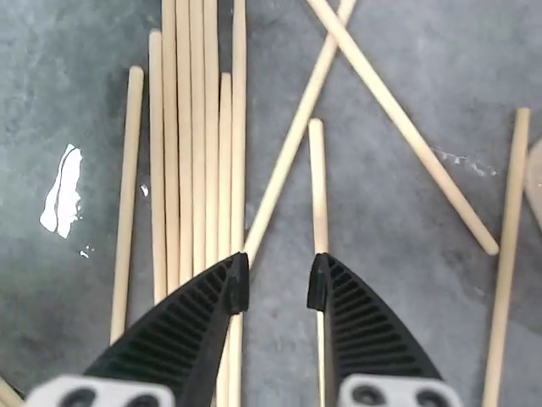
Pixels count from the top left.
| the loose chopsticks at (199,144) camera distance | 16.8 cm |
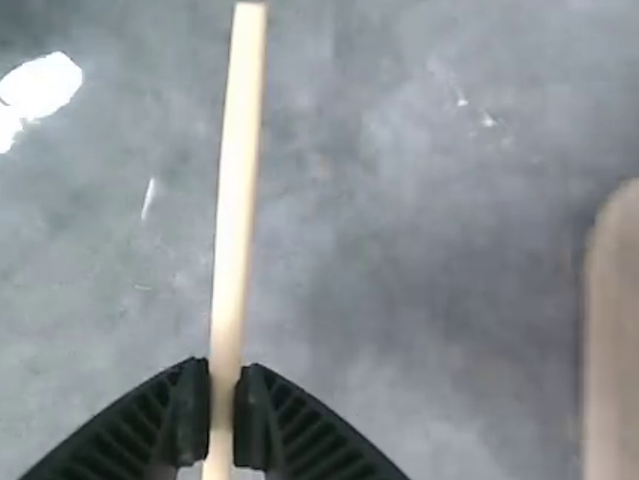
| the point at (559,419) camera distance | 17.3 cm |
